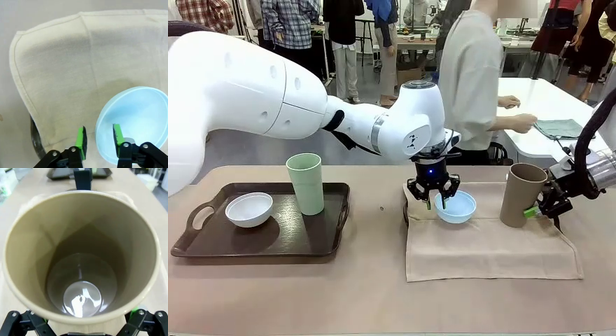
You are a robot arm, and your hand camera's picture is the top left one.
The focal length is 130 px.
depth from camera for the mat seen at (87, 63)
Give it in centimeters.
Somewhere near 16.7 cm.

Find the distance between point (155, 99) and the camera. Give it in centimeters.
It's about 14.9 cm away.

At what distance from the camera does point (69, 23) appear (centimeters)?
It's 15.6 cm away.

Find the distance between point (155, 99) and point (3, 82). Give it in centimeters.
~20.8 cm

Which has the larger depth value, point (64, 55) or point (148, 82)?
I'd go with point (148, 82).

What's the depth of point (116, 10) in this frame (centimeters)?
Close to 17.1 cm.

